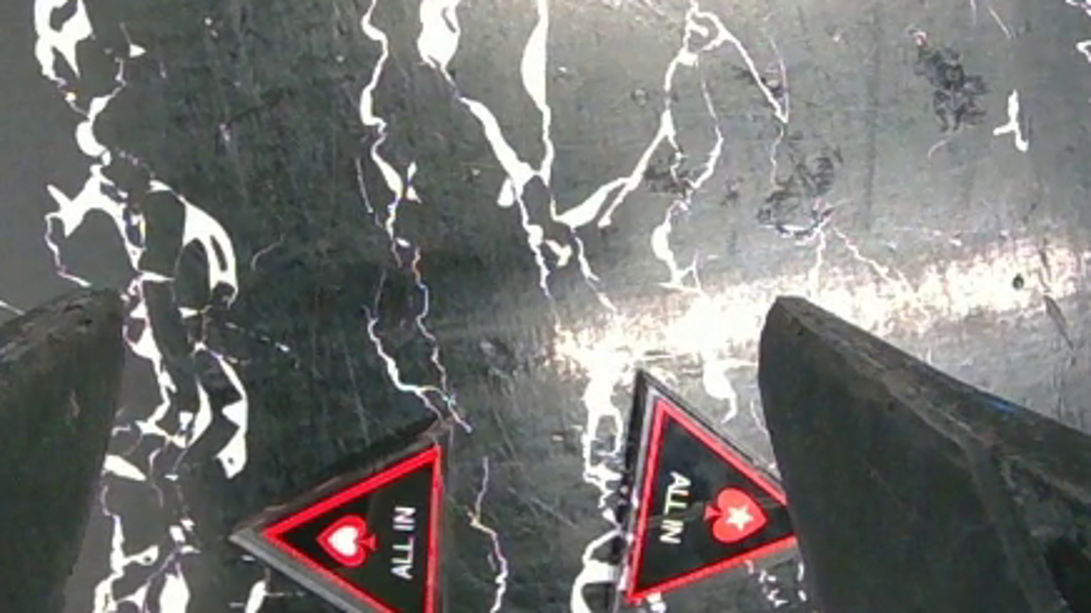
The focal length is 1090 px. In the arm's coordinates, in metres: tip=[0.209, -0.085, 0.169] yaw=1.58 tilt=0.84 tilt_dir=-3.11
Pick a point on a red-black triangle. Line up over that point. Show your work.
Red-black triangle: at (351, 539)
Going straight down, the gripper lands at: (459, 230)
Gap right in the picture ≈ -0.030 m
Gap up in the picture ≈ -0.086 m
Picture right, in the arm's axes = (cos(yaw), sin(yaw)) = (cos(1.58), sin(1.58)) = (-0.009, 1.000)
Picture up, in the arm's axes = (-sin(yaw), cos(yaw)) = (-1.000, -0.009)
Move = gap right * picture right + gap up * picture up = -0.030 * (-0.009, 1.000) + (-0.086) * (-1.000, -0.009) = (0.086, -0.029) m
Goal = tip + move = (0.209, -0.085) + (0.086, -0.029) = (0.295, -0.114) m
Length of the move = sqrt(0.086^2 + (-0.029)^2) = 0.091 m
Lined up before the move (within 0.02 m)? 0.091 >= 0.02, so no
